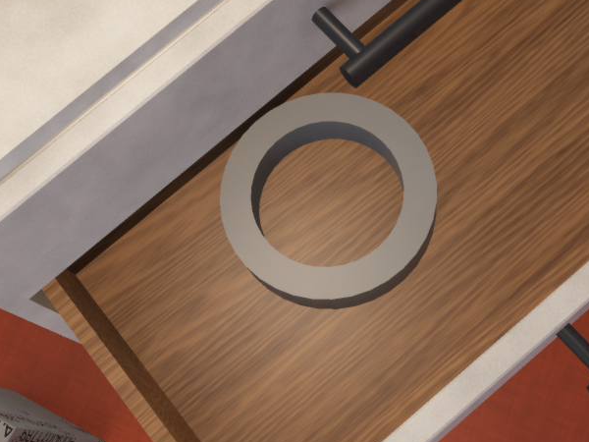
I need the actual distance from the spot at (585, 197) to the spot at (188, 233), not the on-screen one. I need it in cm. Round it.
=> 20 cm
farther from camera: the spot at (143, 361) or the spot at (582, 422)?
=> The spot at (582, 422)
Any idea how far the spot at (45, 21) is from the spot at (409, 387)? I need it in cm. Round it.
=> 24 cm
